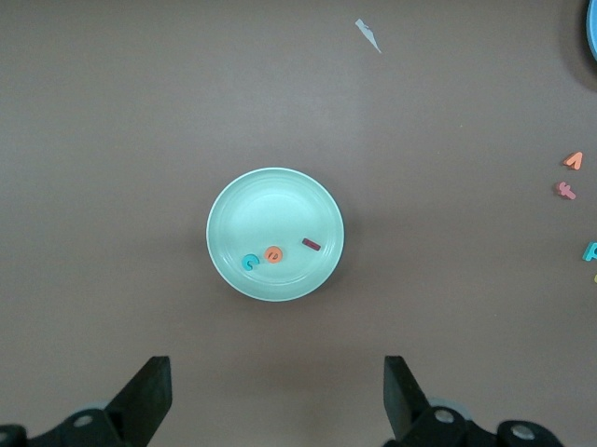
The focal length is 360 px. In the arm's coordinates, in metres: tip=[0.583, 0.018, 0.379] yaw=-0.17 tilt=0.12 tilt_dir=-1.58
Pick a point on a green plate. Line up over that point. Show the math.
Green plate: pixel (274, 207)
Where the gripper would land: (289, 216)
Gap right in the picture ≈ -0.022 m
Gap up in the picture ≈ 0.014 m
Picture right, in the arm's axes = (cos(yaw), sin(yaw)) = (cos(-0.17), sin(-0.17)) = (0.986, -0.169)
Picture up, in the arm's axes = (-sin(yaw), cos(yaw)) = (0.169, 0.986)
Move = gap right × picture right + gap up × picture up = -0.022 × (0.986, -0.169) + 0.014 × (0.169, 0.986) = (-0.019, 0.018) m
New position = tip + move = (0.583, 0.018) + (-0.019, 0.018) = (0.564, 0.036) m
Distance to move = √((-0.019)² + 0.018²) = 0.026 m
Lined up before the move (within 0.02 m)? 0.026 ≥ 0.02, so no
